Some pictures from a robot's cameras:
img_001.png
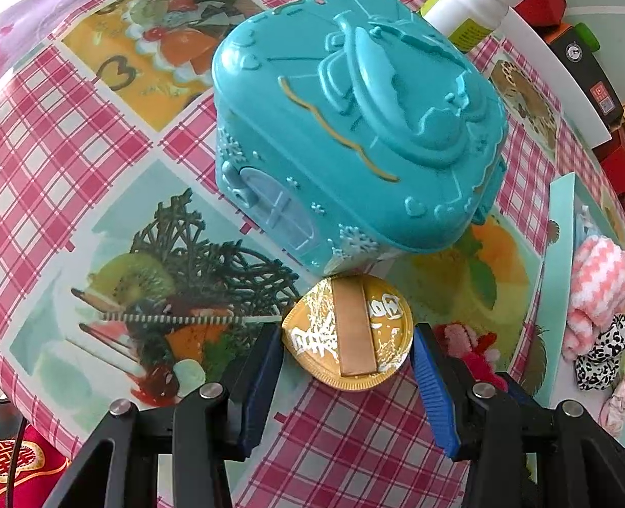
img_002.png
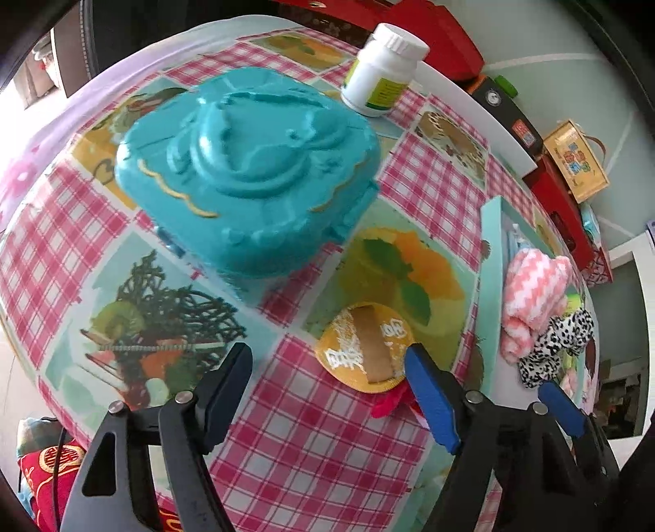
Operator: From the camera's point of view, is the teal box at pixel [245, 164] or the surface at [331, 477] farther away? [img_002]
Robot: the surface at [331, 477]
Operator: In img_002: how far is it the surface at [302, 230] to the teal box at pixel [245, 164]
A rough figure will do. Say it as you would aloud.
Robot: two centimetres
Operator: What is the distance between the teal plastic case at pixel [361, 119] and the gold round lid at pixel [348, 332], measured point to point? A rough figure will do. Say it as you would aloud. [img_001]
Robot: eight centimetres
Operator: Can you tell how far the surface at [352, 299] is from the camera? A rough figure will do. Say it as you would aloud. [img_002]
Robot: fifteen centimetres
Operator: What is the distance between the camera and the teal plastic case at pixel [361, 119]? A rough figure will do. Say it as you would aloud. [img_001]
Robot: six centimetres
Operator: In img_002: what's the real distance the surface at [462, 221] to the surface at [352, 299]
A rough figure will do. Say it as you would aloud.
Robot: fifteen centimetres
